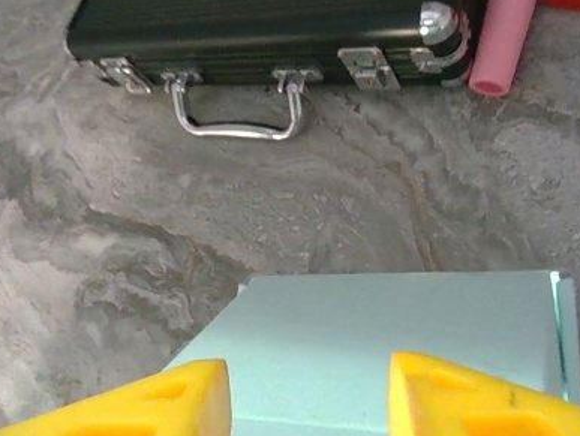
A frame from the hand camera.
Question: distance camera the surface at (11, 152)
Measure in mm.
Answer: 516 mm.

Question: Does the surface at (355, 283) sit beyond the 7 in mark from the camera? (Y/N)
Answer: Y.

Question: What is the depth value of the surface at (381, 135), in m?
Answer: 0.349 m.

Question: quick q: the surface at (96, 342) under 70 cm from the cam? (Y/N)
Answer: Y.

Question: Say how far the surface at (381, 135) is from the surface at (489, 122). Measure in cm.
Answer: 6.3 cm.

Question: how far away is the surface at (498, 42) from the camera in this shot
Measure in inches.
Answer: 12.2 in.

